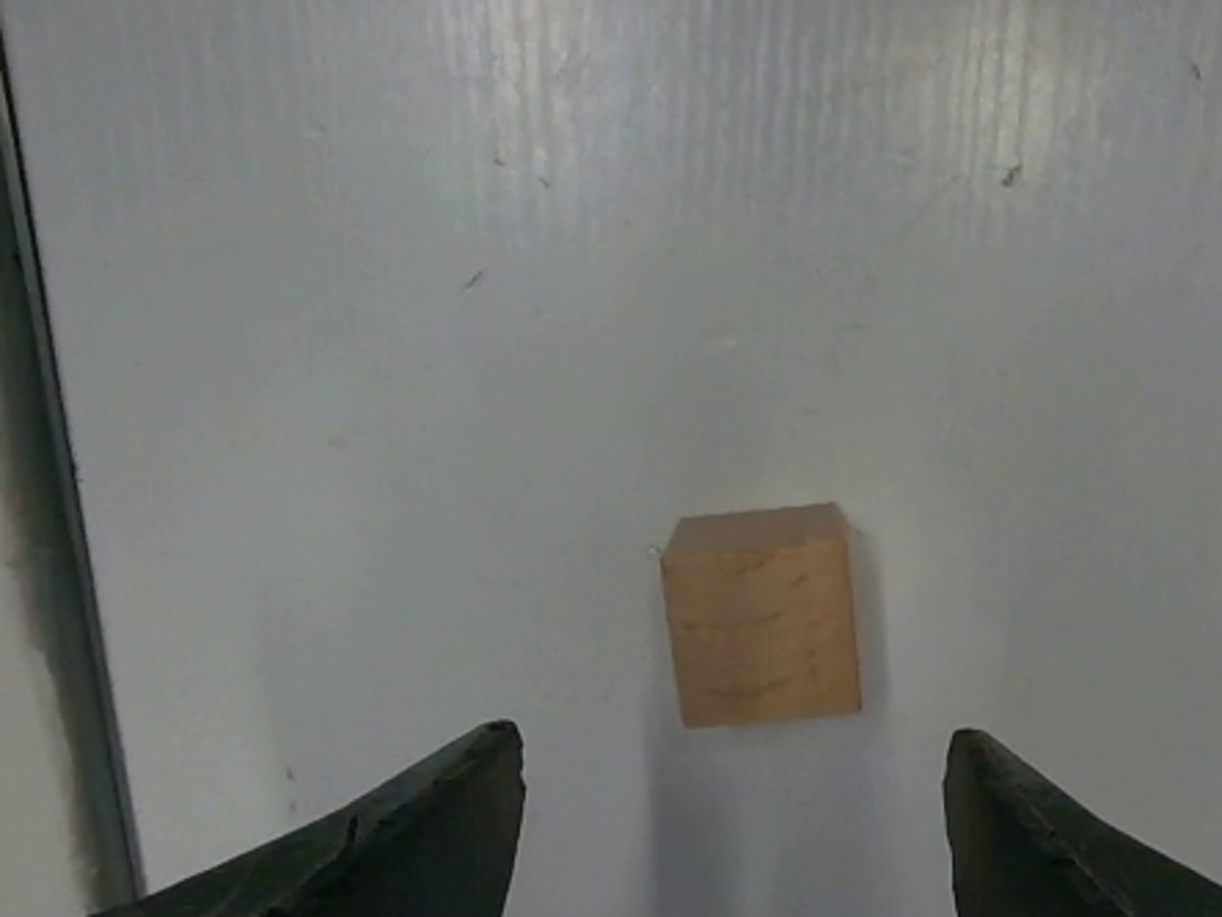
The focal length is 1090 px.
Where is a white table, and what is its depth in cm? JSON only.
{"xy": [416, 238], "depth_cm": 18.6}
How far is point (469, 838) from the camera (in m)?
0.125
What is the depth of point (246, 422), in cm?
19.6
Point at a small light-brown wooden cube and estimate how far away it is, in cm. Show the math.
Location: (760, 615)
Edges: (669, 626), (855, 607)
Size in pixels = √((855 - 669)² + (626 - 607)²) = 187 px
True size ≈ 3.0 cm
Distance = focal length × true size / size in pixels = 1090 × 3.0 / 187 = 17.5 cm
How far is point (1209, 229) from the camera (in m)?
0.182
